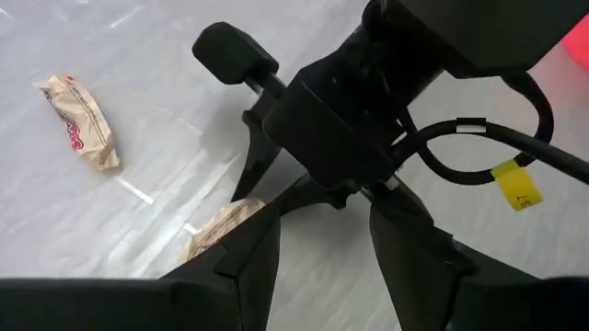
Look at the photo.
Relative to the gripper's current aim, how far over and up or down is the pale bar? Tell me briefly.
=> Shift 0.165 metres left and 0.017 metres up.
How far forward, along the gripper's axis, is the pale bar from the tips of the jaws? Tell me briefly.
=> About 0.111 metres, forward only.
